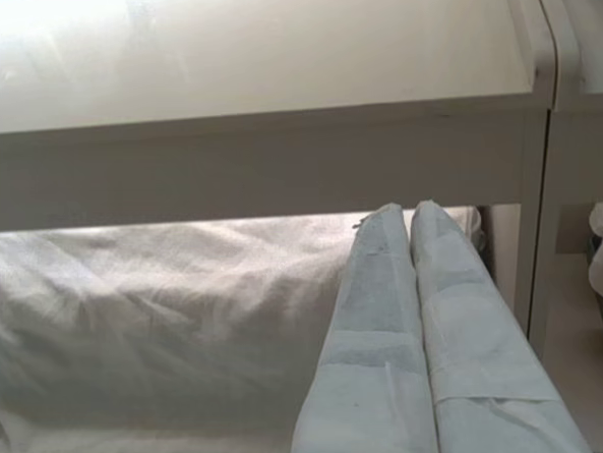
1. What's the 3D distance the point at x=377, y=150 to the point at x=59, y=308?
around 54.1 cm
2. Need depth of the point at x=377, y=150 from the camera.
around 48.2 cm
3. What is the depth value of the point at x=469, y=38?
around 50.6 cm
4. From where this photo was taken, how far away is the point at x=365, y=34?
around 53.7 cm
5. How far into the scene is the point at x=132, y=8, counting from the camera?
around 66.6 cm
6. Of the two, the point at x=555, y=278 and the point at x=510, y=18, which is closest to the camera?
the point at x=510, y=18
7. The point at x=59, y=308: more than 60 cm from the lens or not? Write 1 for yes and 0 for no.
1
